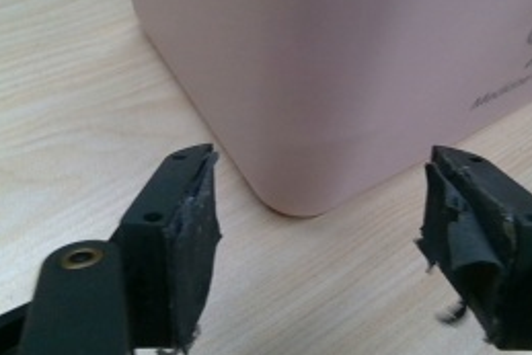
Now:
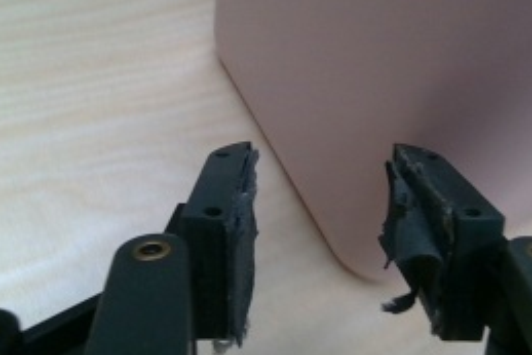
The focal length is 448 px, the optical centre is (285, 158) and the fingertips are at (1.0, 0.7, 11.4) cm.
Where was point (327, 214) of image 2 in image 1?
[257, 172]
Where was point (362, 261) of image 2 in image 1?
[295, 204]
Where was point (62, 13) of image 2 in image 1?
out of view
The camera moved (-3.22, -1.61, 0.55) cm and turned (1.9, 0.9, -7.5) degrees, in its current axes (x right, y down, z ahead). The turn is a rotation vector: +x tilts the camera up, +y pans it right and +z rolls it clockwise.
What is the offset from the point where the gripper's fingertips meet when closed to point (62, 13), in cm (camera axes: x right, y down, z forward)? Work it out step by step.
Same point in image 1: out of view, so can't triangulate
Depth by eye ~ 21.6 cm
Right of the camera ~ -10.9 cm
Down from the camera ~ -7.1 cm
Offset = (right, down, depth) - fingertips = (-10.9, -7.1, 21.6) - (1.0, 0.7, 11.4) = (-11.9, -7.8, 10.2) cm
Between the fingers? no
